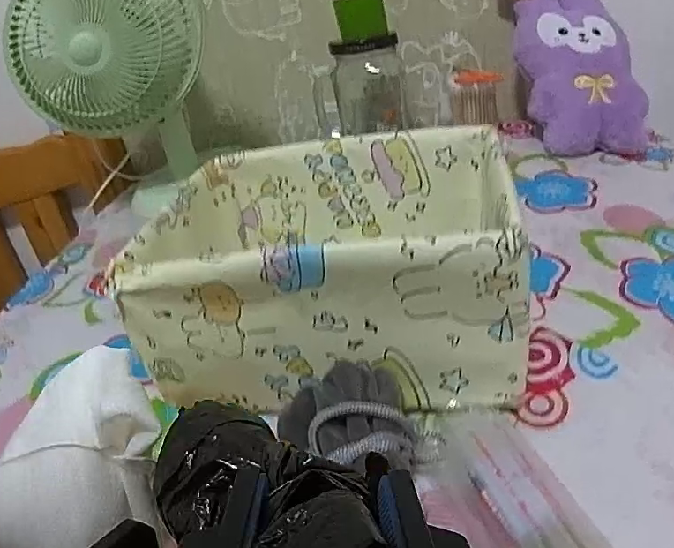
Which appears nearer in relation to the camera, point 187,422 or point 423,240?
point 187,422

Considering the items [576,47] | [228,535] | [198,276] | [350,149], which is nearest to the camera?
[228,535]

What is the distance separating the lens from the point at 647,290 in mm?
313

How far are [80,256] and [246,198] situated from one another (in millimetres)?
274

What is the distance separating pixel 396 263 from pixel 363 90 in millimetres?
371

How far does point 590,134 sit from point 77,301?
0.527 m

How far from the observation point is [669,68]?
0.584 m

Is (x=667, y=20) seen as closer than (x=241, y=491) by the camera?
No

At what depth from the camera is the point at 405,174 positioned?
0.347m

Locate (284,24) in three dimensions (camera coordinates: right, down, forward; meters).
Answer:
(-0.064, -0.321, 0.641)

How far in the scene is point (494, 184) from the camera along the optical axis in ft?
0.883

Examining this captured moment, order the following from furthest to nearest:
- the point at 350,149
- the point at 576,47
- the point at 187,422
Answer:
the point at 576,47 > the point at 350,149 > the point at 187,422

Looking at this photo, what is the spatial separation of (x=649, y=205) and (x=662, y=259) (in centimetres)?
9.6

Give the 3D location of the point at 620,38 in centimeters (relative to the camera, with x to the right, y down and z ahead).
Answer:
(31.4, -27.4, 51.0)

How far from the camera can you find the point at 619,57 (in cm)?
50.2

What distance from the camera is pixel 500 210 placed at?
0.238 m

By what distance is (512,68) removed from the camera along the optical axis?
24.80 inches

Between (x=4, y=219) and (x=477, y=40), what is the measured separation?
0.799m

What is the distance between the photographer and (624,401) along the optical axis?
240 mm

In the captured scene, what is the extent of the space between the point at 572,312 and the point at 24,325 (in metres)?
0.450

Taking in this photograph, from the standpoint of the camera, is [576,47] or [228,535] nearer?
[228,535]

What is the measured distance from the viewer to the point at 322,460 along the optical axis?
0.404ft

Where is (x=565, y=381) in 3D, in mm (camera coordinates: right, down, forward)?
(119, 53, 262)
